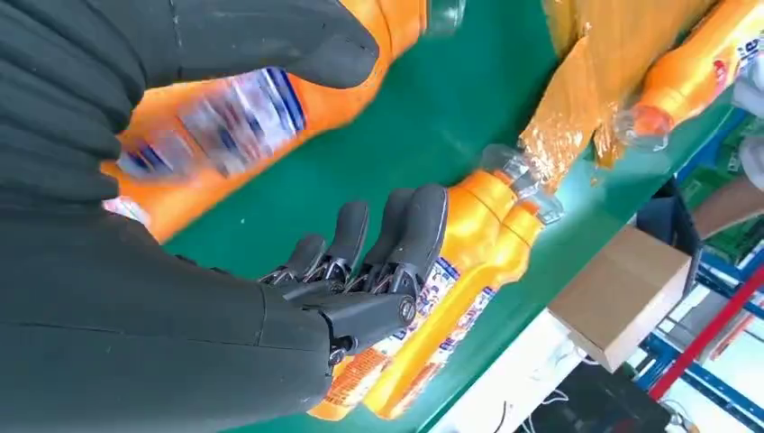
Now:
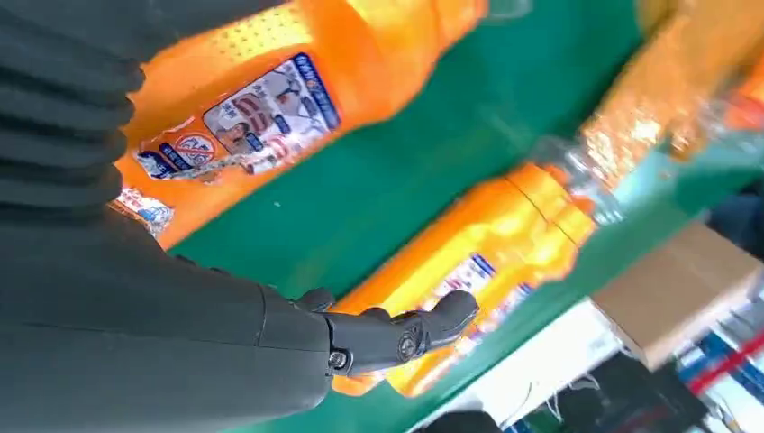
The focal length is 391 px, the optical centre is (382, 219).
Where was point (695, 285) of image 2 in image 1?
[637, 283]
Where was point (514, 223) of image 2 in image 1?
[472, 225]
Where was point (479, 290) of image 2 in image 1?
[446, 294]
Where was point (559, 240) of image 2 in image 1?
[513, 241]
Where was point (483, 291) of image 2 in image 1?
[450, 295]
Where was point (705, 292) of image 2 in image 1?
[647, 288]
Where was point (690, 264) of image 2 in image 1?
[630, 264]
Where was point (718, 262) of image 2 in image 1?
[652, 260]
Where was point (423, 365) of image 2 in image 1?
[399, 383]
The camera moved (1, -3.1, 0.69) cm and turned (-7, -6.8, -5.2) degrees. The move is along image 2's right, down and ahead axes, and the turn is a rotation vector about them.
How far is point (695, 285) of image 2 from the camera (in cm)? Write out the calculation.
Same point in image 1: (637, 283)
Lens distortion: small
Without the rotation = (637, 283) rotated by (7, 6.8, 5.2) degrees = (698, 265)
Shift in y = 265 - 285 = -20 px
Pixels from centre = 265 - 219 = 46 px
Depth = (focal length * move down - pixels from centre * move ahead) / shift = (391 * (-3.1) - 46 * 0.69) / (-20) = (-1212.1 - 31.74) / (-20) = -1243.84 / (-20) = 62.2 cm
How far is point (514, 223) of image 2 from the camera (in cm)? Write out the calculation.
Same point in image 1: (472, 225)
Lens distortion: small
Without the rotation = (472, 225) rotated by (7, 6.8, 5.2) degrees = (524, 187)
Shift in y = 187 - 223 = -36 px
Pixels from centre = 187 - 219 = -32 px
Depth = (focal length * move down - pixels from centre * move ahead) / shift = (391 * (-3.1) - (-32) * 0.69) / (-36) = (-1212.1 - (-22.08)) / (-36) = -1190.02 / (-36) = 33.1 cm
